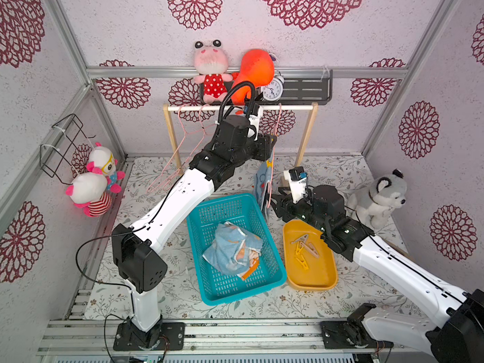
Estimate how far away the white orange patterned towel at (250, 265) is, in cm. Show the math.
Physical span ≈ 10.7 cm
Edges: (244, 280), (256, 250)
Span in pixels = √((256 - 244)² + (280 - 250)²) = 32 px
Focal length ≈ 260 px
Distance = focal length × physical span / span in pixels = 260 × 10.7 / 32 = 86.9 cm
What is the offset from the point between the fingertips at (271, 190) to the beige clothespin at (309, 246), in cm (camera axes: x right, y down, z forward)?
16.2, 21.0, 15.6
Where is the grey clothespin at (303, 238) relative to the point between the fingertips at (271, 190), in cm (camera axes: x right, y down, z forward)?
14.6, 18.5, 18.4
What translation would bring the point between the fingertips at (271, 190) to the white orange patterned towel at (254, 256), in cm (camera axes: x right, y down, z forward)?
-4.0, 23.4, 12.7
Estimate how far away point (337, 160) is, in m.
1.225
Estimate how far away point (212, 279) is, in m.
0.866
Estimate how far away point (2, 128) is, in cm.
62.1
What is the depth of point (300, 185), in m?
0.657
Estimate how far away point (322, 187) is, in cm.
59.6
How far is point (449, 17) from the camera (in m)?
0.792
